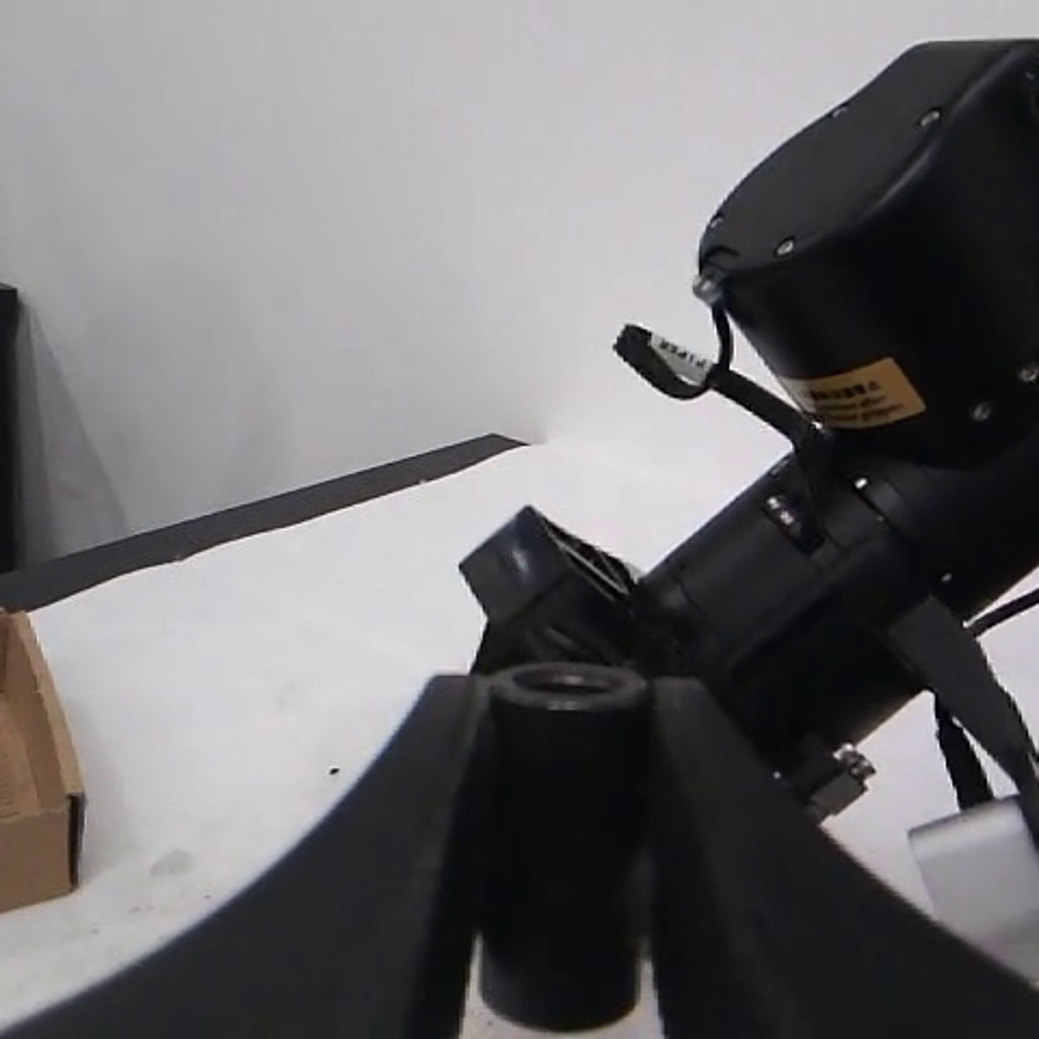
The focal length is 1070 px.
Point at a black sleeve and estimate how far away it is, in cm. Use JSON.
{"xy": [559, 866], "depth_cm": 10.5}
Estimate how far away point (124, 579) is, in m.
0.63
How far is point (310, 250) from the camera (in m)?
1.07
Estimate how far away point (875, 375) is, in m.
0.23
